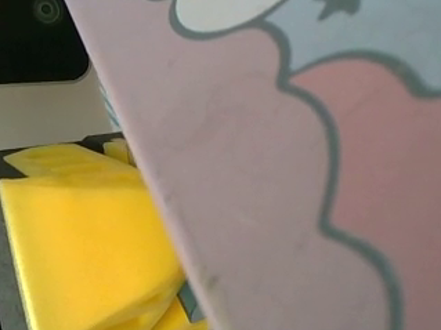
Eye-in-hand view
distance camera the surface at 77,37
(A) 0.06 m
(B) 0.17 m
(C) 0.28 m
(D) 0.10 m
Answer: B
How far are the surface at 131,198 and the surface at 63,36 from each other?
(A) 0.05 m
(B) 0.17 m
(C) 0.09 m
(D) 0.03 m
Answer: C
Report the point-to-point distance between the surface at 54,171 and the surface at 122,304.
(A) 0.06 m
(B) 0.12 m
(C) 0.03 m
Answer: C
How far does the surface at 138,274 sit from the surface at 85,242? Roughly is fine.
Answer: 0.01 m
